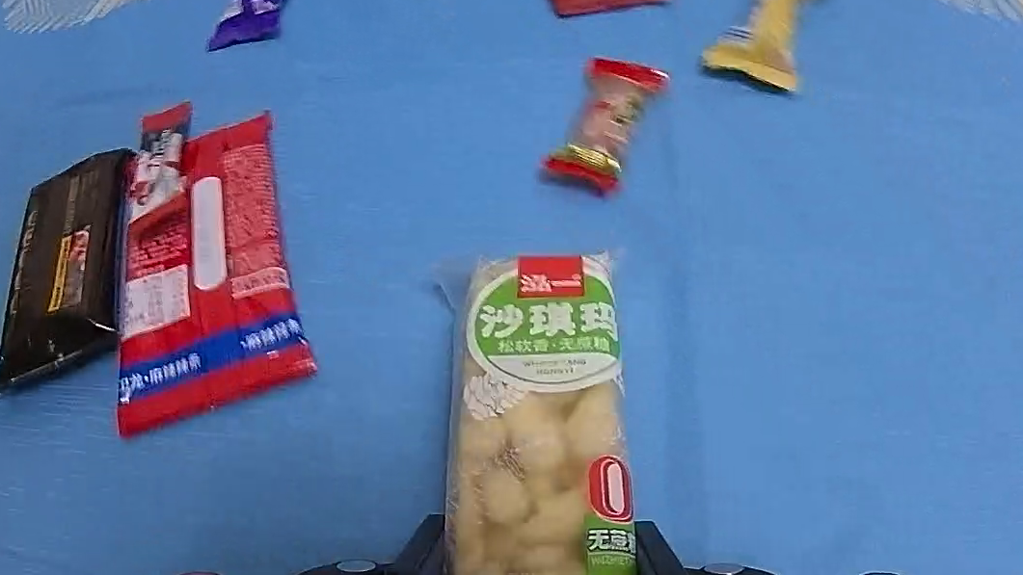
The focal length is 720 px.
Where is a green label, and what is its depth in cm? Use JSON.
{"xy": [546, 326], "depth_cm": 15.6}
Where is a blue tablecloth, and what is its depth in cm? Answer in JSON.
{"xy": [932, 347], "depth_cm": 19.3}
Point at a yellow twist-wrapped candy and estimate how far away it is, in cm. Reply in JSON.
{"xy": [779, 10], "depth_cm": 26.3}
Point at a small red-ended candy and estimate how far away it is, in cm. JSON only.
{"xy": [605, 127], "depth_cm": 24.3}
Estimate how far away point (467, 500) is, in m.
0.13
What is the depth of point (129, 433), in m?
0.18
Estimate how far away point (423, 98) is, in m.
0.26
